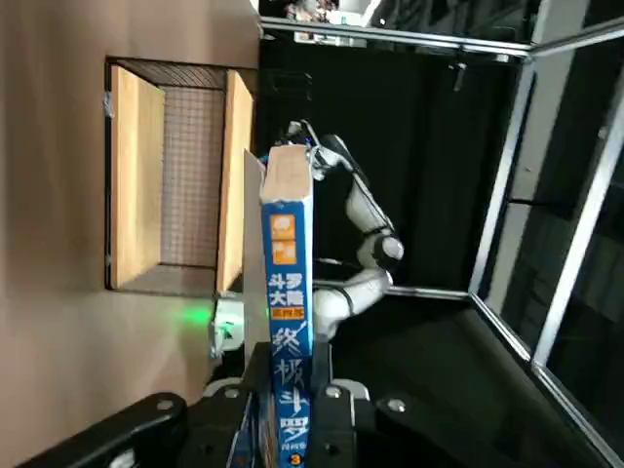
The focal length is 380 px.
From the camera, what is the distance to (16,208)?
1.102 feet

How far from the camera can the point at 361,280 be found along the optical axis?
4.274ft

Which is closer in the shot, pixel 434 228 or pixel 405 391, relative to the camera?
pixel 405 391

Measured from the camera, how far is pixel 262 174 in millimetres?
137

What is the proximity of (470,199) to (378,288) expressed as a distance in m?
0.77

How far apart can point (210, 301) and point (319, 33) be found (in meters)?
1.19

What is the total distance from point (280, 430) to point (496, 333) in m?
1.71

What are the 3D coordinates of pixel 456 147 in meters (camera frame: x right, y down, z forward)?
(0.649, -0.417, 1.711)

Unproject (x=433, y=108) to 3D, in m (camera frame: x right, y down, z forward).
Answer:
(0.529, -0.579, 1.666)

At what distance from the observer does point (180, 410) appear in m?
0.11

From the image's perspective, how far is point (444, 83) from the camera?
1635 millimetres

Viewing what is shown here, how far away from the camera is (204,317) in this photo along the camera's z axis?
1054mm

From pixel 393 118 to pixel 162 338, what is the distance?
136.1 cm

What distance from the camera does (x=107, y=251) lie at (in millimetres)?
498

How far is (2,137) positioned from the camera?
31.5 centimetres

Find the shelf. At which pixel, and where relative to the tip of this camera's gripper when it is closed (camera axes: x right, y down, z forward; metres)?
(179, 185), offset (-0.224, -0.144, 0.500)

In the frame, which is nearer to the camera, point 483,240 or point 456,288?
point 483,240

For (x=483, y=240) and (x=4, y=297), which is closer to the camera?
(x=4, y=297)
